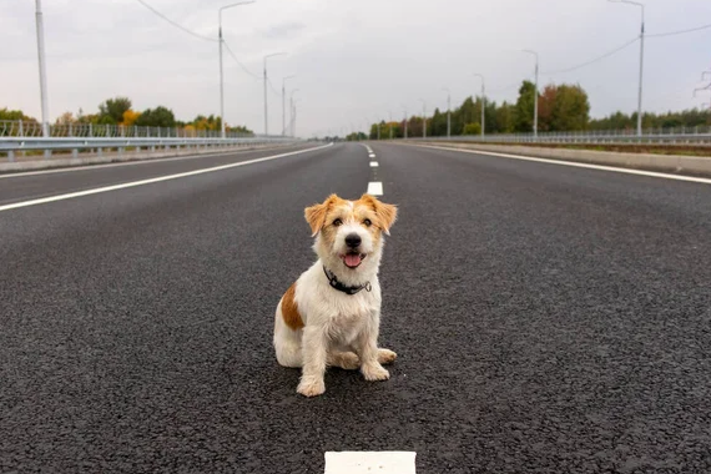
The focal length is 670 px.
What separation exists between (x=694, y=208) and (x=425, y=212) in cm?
355

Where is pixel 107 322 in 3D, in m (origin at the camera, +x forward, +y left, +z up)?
(3.95, 1.46, -0.50)

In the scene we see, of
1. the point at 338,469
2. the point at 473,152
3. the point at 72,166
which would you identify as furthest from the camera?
the point at 473,152

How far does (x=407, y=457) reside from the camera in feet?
7.46

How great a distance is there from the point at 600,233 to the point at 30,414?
5.94 metres

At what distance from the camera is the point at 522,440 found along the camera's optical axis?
94.3 inches

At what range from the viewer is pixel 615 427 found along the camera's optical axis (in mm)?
2489

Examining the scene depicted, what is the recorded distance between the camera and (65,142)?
21.9 meters

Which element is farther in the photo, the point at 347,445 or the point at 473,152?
the point at 473,152

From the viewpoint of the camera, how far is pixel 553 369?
3.10 meters

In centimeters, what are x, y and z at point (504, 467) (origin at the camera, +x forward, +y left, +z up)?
(221, -49, -76)

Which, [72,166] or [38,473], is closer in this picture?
[38,473]

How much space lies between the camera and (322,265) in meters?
3.05

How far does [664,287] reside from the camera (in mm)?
4643

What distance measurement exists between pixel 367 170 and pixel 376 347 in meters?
16.6

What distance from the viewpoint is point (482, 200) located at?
10587 mm

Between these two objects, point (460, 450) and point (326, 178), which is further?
point (326, 178)

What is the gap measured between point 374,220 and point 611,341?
145 cm

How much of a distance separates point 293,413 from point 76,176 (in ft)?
51.0

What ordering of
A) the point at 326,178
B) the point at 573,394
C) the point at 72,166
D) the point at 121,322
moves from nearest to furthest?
the point at 573,394 < the point at 121,322 < the point at 326,178 < the point at 72,166

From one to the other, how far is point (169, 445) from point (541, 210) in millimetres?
7602

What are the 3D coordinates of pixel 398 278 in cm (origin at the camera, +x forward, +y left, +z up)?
(515, -33, -32)

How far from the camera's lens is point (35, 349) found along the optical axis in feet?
11.3
